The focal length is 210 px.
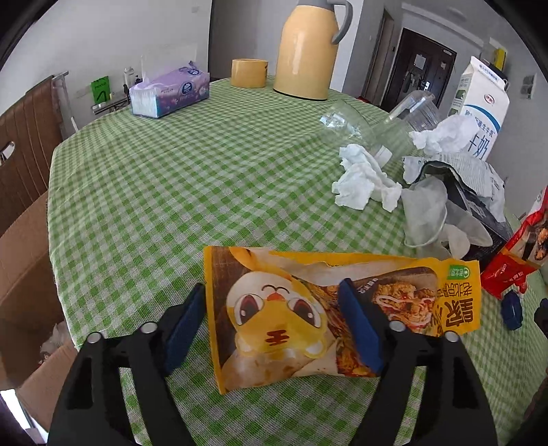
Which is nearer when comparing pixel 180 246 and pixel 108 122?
pixel 180 246

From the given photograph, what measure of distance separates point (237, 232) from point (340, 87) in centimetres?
288.2

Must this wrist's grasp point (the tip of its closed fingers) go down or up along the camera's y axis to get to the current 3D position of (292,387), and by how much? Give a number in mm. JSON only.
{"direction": "down", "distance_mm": 53}

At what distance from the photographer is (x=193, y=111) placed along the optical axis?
30.9 centimetres

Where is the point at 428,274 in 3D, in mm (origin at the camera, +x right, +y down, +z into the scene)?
(115, 33, 122)

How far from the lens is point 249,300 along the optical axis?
0.336 feet

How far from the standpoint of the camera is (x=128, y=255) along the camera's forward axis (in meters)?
0.132

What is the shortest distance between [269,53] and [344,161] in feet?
11.217

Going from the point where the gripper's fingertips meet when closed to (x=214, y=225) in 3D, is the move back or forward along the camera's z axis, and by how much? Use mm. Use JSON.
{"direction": "forward", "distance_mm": 29}

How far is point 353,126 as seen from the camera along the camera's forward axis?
0.236m

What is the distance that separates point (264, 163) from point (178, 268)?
5.57 inches

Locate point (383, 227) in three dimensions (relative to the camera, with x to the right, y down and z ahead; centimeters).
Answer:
(10.5, -0.2, 18.0)

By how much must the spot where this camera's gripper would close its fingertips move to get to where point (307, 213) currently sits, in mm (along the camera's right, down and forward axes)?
(31, -49, 49)

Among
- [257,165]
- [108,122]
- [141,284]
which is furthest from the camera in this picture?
[108,122]

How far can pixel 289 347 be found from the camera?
92 mm

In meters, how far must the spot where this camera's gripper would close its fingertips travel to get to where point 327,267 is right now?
0.037

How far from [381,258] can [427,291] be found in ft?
0.146

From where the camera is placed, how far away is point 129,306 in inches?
4.30

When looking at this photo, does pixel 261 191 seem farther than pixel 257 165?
No

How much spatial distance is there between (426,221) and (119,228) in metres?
0.273

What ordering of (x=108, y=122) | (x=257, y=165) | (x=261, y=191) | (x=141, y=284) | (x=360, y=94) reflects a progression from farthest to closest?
(x=360, y=94) → (x=108, y=122) → (x=257, y=165) → (x=261, y=191) → (x=141, y=284)

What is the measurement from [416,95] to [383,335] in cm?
28.7

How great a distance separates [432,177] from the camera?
6.58 inches

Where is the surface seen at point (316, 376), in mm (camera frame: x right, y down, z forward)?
(26, 85, 99)

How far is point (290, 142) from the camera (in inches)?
10.12

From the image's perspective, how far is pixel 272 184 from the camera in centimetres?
19.8

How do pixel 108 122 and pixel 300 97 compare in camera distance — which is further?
pixel 300 97
